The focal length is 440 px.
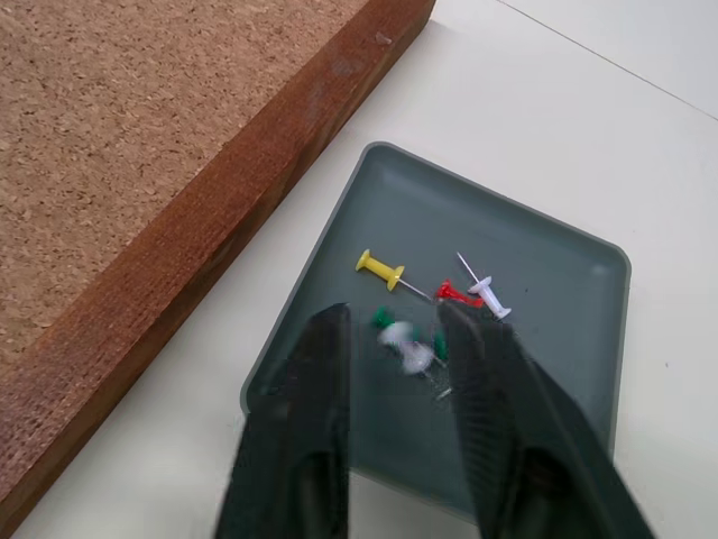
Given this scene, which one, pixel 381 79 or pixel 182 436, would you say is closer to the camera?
pixel 182 436

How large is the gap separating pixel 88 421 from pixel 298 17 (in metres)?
0.141

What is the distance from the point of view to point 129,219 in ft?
0.362

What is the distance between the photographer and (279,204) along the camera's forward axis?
0.433 ft

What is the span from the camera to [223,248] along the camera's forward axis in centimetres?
11.4

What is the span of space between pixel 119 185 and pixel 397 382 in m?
0.090

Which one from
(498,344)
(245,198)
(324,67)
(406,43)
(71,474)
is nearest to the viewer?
(498,344)

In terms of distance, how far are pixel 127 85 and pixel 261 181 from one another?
2.00 inches

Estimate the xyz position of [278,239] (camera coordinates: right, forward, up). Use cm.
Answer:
(-2.1, 12.7, 0.9)

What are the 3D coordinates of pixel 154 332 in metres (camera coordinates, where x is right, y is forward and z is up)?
(-0.046, 0.102, -0.014)

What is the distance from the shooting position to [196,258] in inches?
4.26

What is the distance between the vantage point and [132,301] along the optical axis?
0.101 m

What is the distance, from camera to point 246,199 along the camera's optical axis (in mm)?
118

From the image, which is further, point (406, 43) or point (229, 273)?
point (406, 43)

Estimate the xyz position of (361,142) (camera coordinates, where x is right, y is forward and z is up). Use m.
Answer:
(0.003, 0.149, 0.044)

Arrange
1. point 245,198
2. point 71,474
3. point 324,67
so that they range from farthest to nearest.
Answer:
point 324,67, point 245,198, point 71,474

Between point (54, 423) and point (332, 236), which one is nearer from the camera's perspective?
point (54, 423)

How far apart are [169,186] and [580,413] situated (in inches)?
4.19

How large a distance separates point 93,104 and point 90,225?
39mm

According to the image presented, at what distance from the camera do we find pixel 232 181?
4.69 inches

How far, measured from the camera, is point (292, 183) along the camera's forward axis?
0.134 metres

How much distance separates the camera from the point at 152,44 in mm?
135

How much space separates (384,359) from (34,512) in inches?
3.36
